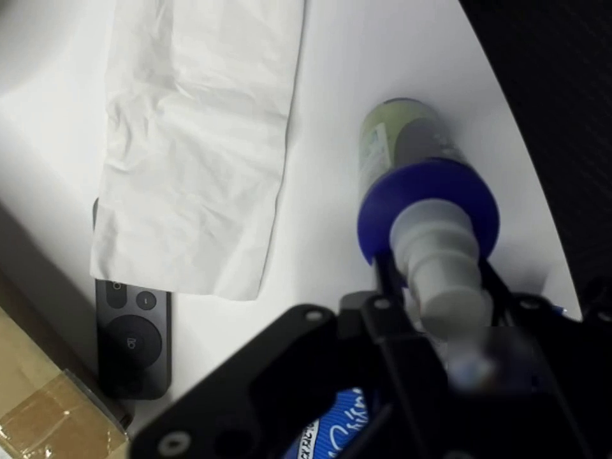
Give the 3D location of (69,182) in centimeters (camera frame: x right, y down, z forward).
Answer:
(-14.8, -3.0, 30.7)

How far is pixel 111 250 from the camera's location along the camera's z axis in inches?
12.13

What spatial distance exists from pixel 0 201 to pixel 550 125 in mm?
998

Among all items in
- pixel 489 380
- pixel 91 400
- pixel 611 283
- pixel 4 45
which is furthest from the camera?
pixel 611 283

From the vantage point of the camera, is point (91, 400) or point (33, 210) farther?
point (33, 210)

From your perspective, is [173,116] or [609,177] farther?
[609,177]

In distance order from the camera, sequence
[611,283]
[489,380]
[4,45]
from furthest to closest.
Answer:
1. [611,283]
2. [4,45]
3. [489,380]

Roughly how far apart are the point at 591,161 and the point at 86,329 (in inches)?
40.67

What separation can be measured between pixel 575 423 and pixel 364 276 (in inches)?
9.31

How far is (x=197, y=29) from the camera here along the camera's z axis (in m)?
0.285

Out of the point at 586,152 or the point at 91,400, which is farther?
the point at 586,152

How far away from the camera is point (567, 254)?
1.020 m

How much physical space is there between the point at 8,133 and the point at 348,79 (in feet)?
0.697

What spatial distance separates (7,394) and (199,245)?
0.127m

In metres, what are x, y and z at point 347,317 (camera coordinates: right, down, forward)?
(0.012, 0.024, 0.128)

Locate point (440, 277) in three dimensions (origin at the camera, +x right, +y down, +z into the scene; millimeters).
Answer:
(36, 13, 123)

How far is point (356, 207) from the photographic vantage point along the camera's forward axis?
0.302 meters

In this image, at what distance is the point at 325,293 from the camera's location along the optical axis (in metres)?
0.314

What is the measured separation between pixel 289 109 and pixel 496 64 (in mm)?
829

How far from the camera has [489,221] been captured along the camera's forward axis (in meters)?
0.158

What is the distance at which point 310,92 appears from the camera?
11.40 inches

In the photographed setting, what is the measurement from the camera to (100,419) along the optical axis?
27.2 centimetres

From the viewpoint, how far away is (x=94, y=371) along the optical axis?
329mm
